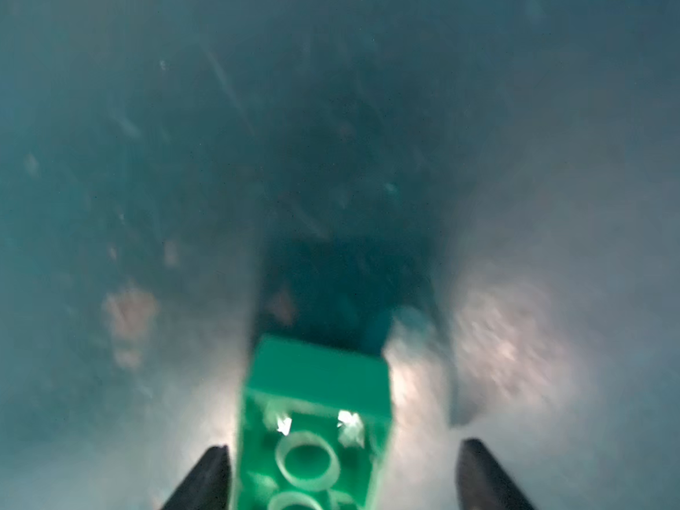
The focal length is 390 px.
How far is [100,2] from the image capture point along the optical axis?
0.248 feet

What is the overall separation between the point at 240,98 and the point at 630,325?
3.86 inches

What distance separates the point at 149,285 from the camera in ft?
0.314

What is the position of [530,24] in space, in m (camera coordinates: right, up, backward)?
(0.035, 0.040, -0.072)

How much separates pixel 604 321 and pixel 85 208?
0.122 m

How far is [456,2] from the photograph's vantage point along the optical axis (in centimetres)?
7.2

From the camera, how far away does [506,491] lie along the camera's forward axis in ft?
0.252

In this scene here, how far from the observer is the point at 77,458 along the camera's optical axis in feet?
0.381

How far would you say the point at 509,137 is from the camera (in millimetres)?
79

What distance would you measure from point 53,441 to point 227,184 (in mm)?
94

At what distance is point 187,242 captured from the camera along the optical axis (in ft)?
0.299

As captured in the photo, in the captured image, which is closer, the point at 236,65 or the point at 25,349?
the point at 236,65

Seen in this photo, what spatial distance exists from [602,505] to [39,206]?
161 millimetres

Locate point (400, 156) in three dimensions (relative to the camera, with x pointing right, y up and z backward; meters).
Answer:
(0.013, 0.019, -0.082)

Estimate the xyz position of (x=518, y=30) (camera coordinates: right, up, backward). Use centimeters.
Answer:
(3.3, 3.9, -7.3)

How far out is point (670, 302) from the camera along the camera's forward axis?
88 millimetres

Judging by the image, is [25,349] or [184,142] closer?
[184,142]

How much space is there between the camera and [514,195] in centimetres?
8.3

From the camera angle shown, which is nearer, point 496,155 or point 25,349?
point 496,155

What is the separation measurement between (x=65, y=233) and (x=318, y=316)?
0.064 meters

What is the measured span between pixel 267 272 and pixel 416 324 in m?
0.037
